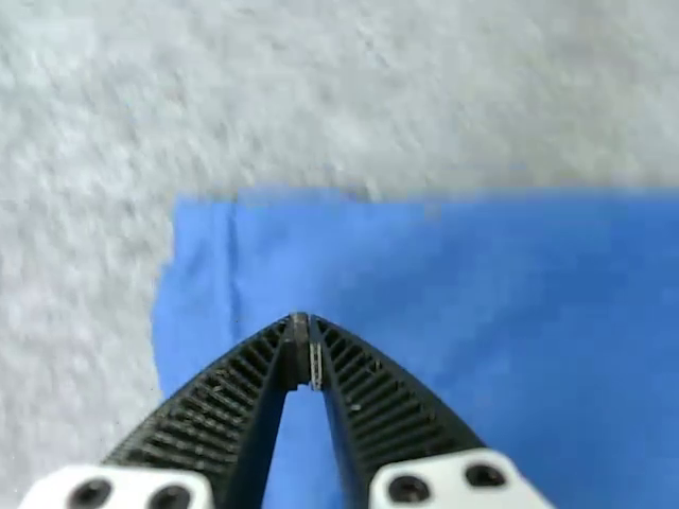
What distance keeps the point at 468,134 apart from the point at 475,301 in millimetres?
57

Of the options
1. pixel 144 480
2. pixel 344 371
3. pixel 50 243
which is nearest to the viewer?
pixel 144 480

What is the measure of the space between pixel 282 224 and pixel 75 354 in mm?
81

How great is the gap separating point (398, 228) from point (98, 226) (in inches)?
3.92

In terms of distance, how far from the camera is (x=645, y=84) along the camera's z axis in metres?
0.166

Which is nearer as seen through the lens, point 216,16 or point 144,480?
point 144,480

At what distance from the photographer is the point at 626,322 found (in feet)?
0.535

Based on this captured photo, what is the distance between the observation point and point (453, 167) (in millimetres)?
165

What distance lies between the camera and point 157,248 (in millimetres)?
161

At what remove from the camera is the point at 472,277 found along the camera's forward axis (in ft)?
0.526

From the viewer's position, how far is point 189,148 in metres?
0.162

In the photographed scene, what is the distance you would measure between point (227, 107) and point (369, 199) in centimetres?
5.7

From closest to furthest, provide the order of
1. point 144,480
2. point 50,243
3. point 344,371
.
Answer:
point 144,480 → point 344,371 → point 50,243

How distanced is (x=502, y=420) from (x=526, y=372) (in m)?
0.018

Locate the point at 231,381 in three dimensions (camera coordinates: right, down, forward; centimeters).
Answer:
(-2.0, 2.8, 10.0)

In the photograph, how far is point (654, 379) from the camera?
0.538 ft

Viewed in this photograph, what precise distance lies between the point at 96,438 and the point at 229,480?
11.2 centimetres

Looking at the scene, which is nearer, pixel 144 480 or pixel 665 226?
pixel 144 480

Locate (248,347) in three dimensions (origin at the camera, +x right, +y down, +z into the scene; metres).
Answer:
(-0.018, 0.023, 0.112)

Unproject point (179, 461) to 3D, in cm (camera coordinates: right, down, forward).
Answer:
(-2.4, 3.5, 7.9)

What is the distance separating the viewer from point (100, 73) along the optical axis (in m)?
0.164

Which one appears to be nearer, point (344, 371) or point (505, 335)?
point (344, 371)

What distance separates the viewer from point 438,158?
0.165 metres
